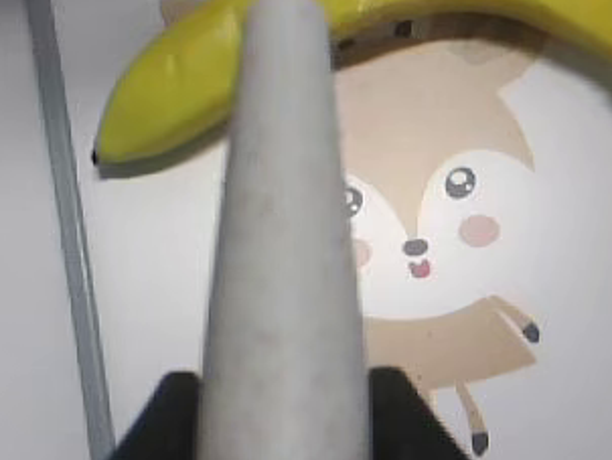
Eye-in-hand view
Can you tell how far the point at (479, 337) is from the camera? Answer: approximately 317 millimetres
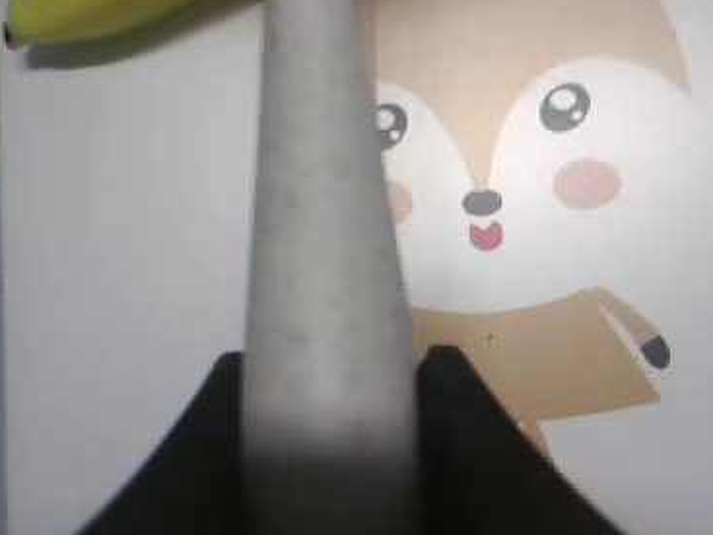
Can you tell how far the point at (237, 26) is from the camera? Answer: approximately 209 millimetres
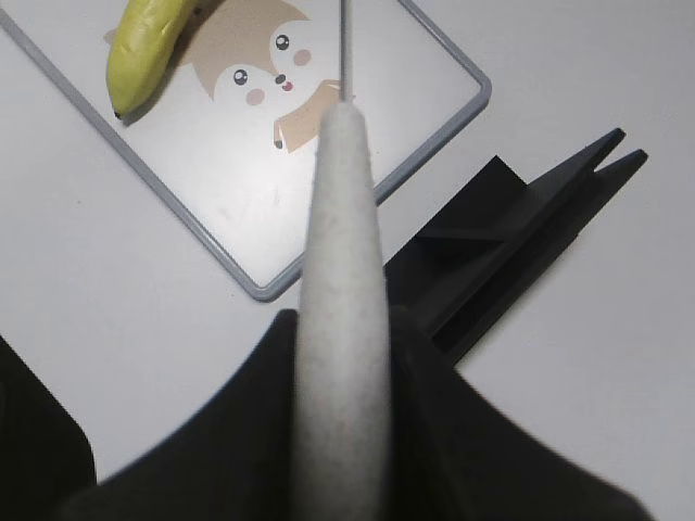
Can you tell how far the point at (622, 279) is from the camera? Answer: approximately 366 millimetres
